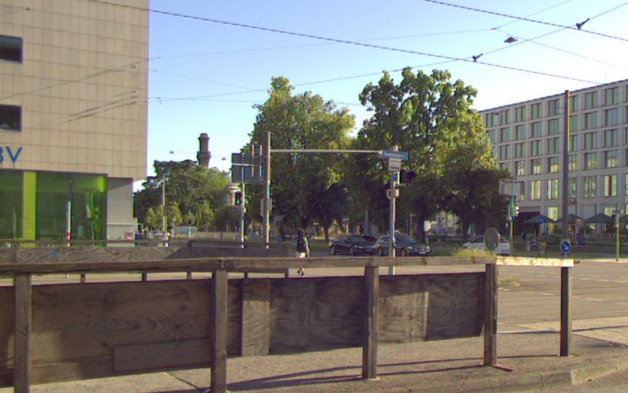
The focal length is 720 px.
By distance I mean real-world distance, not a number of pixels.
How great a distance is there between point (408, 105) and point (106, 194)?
32.2 m

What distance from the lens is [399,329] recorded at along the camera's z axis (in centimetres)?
659

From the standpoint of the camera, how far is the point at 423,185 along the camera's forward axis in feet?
204

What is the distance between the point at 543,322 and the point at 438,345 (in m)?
3.03

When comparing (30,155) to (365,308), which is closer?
(365,308)

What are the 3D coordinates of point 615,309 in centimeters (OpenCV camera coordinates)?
(538, 194, 1234)

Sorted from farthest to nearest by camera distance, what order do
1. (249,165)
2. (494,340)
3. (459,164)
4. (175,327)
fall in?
(459,164) → (249,165) → (494,340) → (175,327)

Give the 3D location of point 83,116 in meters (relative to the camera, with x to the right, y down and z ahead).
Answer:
(-11.98, -3.96, 38.74)

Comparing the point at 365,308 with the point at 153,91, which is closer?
the point at 365,308

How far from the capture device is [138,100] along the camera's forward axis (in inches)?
1575

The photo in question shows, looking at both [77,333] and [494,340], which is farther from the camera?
[494,340]

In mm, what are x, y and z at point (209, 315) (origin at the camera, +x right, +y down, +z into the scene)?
(-821, 910, 5728)

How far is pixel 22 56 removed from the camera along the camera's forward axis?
123 ft

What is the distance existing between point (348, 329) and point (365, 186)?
65.1m

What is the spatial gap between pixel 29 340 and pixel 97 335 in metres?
0.46

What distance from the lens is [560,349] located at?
303 inches

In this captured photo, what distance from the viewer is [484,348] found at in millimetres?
7014

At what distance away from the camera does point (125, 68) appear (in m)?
39.8

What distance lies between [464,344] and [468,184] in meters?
53.3

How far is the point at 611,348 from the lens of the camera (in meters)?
7.95

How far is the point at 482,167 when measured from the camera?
191ft

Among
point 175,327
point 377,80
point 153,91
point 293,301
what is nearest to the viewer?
point 175,327

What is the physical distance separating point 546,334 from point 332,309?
4216 millimetres
